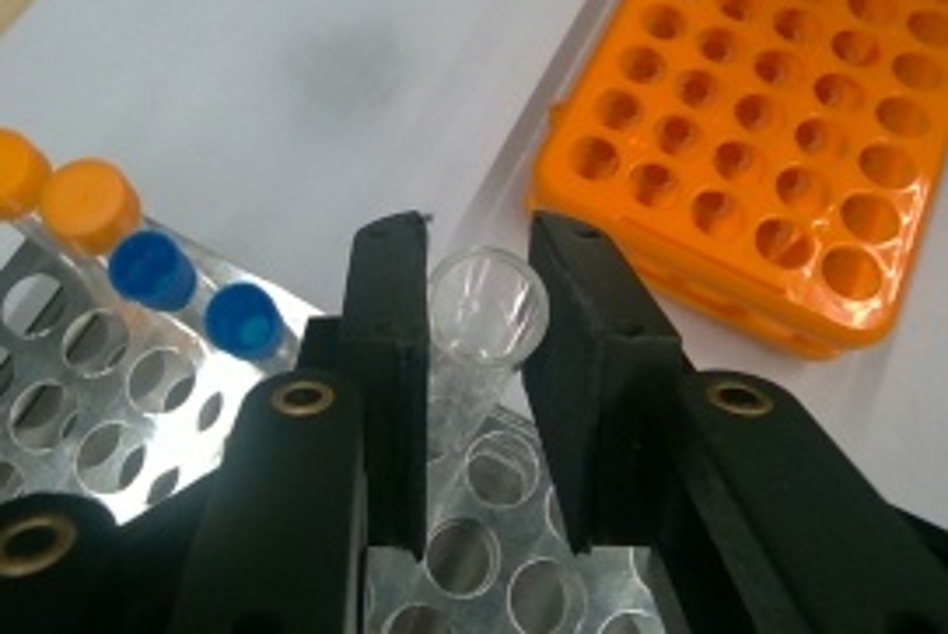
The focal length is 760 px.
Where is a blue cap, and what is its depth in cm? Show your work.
Pixel: (152, 271)
Endpoints: (121, 242), (183, 304)
Size in pixels = sqrt((183 - 121)^2 + (304 - 242)^2) = 88 px
Real size: about 1.9 cm
Distance from the camera = focal length * real size / size in pixels = 760 * 1.9 / 88 = 16.4 cm
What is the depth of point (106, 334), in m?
0.219
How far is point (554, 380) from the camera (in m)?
0.092
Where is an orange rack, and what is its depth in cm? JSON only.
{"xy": [753, 124], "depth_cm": 27.7}
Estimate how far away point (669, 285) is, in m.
0.276
